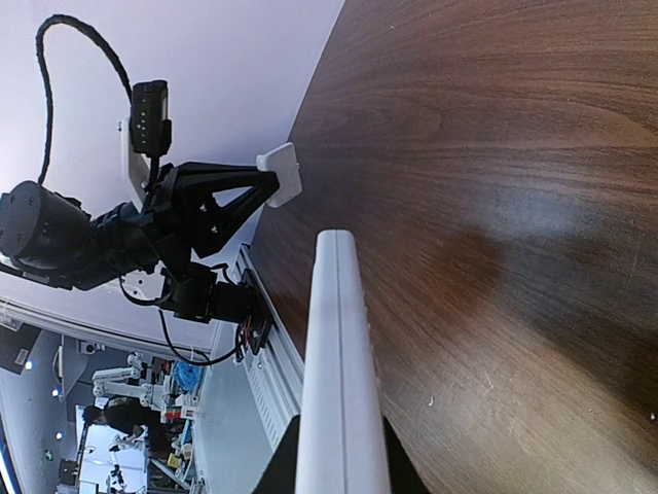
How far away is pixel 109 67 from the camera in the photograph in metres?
0.52

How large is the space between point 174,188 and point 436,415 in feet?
0.78

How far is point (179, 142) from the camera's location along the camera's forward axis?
615mm

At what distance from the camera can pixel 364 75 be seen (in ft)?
1.37

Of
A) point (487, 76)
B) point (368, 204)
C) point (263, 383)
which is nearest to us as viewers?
point (487, 76)

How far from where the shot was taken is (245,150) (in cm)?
66.7

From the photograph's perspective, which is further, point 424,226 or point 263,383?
point 263,383

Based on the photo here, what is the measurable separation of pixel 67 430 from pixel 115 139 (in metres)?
4.96

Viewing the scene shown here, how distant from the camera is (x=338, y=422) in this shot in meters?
0.06

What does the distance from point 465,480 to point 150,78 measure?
74.1cm

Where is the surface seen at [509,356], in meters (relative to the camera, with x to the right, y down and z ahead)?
(0.094, 0.060, 0.165)

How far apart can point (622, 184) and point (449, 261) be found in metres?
0.12

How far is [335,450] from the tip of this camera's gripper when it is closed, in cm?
4.1

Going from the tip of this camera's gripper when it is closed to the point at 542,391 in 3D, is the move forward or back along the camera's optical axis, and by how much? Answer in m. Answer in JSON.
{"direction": "forward", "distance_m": 0.049}

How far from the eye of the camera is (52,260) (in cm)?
19.6

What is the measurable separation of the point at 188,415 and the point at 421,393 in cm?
82.3

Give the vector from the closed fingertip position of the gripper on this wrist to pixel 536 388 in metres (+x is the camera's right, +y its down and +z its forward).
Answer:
(0.100, 0.017, 0.053)

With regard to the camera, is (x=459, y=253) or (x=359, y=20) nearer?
(x=459, y=253)

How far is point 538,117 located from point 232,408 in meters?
0.59

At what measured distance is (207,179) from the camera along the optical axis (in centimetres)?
24.7

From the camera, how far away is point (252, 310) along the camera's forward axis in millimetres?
534

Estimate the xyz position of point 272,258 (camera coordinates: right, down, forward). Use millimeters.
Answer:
(-95, 22, 541)

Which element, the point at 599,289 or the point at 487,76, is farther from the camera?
the point at 487,76

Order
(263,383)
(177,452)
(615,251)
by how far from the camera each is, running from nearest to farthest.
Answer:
(615,251)
(263,383)
(177,452)

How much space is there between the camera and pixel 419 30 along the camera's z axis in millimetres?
324

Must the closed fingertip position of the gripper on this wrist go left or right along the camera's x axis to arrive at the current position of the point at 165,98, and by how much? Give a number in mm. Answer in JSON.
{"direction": "left", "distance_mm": 123}

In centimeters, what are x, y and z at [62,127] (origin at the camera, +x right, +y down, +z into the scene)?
(-53.4, -23.1, 51.4)
